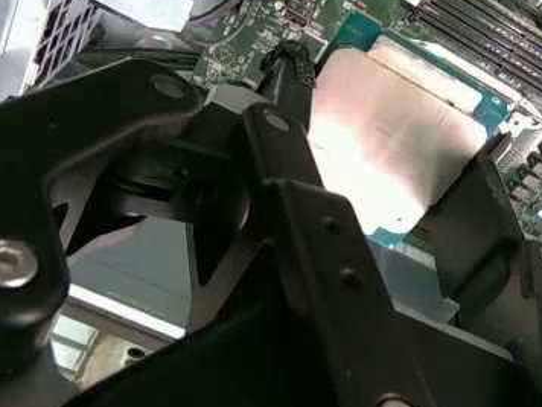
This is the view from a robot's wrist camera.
(1) In this picture, how far from the camera is the spot at [334, 127]?
Solution: 144 millimetres.
(2) Distance, the spot at [433, 48] to the spot at [494, 232]?
Solution: 224 millimetres.
(3) The spot at [86, 90] is how far from the camera?
Solution: 100 millimetres.
(4) Can you measure the spot at [145, 197] to the spot at [492, 78]?
Solution: 281 millimetres.
(5) how far away is the spot at [334, 127] from the spot at [116, 166]
Solution: 59 millimetres.
